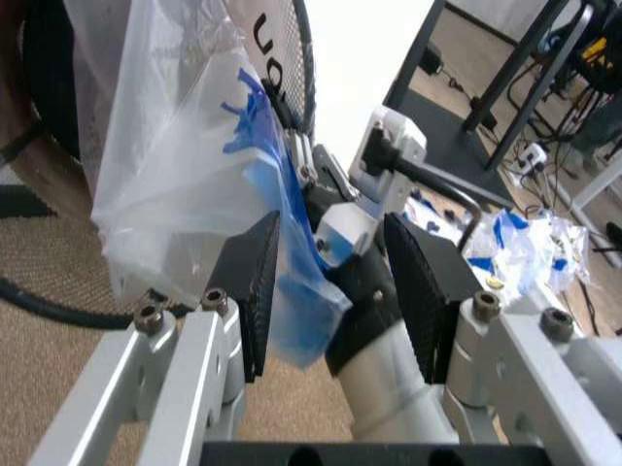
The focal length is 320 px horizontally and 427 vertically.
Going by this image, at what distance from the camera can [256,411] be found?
1.651 feet

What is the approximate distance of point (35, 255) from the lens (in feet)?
1.561

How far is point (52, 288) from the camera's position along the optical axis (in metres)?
0.467

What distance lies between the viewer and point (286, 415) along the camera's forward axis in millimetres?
519

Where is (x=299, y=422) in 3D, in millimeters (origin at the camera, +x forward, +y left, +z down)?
(523, 16, 233)

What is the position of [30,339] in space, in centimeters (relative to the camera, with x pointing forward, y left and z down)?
(42.8, 38.5, 10.6)

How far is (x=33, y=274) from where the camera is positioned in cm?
46.5

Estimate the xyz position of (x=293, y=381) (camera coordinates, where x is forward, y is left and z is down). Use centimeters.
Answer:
(55.7, 2.9, 19.3)

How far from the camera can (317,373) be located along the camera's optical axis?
23.08 inches

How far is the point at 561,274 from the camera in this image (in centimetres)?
103.5

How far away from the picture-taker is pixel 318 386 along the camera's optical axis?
571mm

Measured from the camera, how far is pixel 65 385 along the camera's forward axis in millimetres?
419
